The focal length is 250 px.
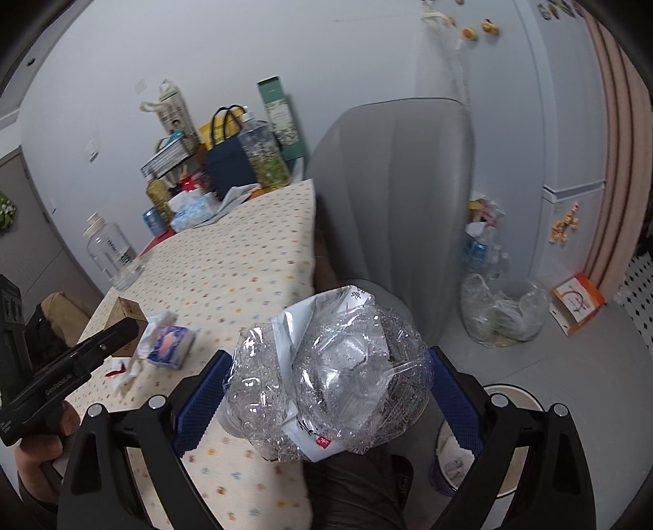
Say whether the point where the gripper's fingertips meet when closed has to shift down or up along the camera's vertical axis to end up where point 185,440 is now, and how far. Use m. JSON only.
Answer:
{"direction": "down", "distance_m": 0.017}

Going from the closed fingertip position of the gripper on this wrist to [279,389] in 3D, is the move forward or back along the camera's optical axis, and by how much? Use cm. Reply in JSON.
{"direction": "back", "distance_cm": 3.8}

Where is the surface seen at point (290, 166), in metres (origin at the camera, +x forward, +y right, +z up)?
(0.817, -0.129, 0.400)

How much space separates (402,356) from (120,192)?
1.521m

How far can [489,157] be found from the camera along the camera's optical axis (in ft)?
2.522

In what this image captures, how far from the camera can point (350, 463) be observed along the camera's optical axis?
0.805ft

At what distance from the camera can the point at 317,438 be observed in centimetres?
8.2

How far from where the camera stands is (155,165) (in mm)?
792

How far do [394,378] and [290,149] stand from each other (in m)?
0.980

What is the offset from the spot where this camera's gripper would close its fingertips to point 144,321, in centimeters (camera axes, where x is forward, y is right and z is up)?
(3.9, -15.4, 0.1)

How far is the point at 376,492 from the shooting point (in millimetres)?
217

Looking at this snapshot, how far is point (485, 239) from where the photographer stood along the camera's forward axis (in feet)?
2.724

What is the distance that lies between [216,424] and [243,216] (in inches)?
18.53

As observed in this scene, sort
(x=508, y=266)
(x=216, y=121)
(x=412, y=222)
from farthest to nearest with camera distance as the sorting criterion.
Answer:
(x=508, y=266) → (x=216, y=121) → (x=412, y=222)

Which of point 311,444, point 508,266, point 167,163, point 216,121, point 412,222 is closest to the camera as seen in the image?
point 311,444

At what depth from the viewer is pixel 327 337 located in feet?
0.321

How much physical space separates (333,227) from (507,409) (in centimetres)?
63.6

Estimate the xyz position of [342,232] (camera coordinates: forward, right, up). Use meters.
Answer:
(0.664, 0.042, 0.127)

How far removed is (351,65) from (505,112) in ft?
1.987

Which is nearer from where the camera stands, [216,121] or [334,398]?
[334,398]

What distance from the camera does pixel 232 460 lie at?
15.6cm

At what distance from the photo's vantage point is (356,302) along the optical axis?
107mm

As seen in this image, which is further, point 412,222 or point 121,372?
point 412,222

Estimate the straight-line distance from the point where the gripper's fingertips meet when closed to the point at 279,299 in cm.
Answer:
17.5

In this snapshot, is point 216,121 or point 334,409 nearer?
point 334,409

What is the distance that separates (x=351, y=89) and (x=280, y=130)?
13.19 inches

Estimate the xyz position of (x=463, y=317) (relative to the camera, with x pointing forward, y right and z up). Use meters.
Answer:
(0.874, 0.536, -0.148)
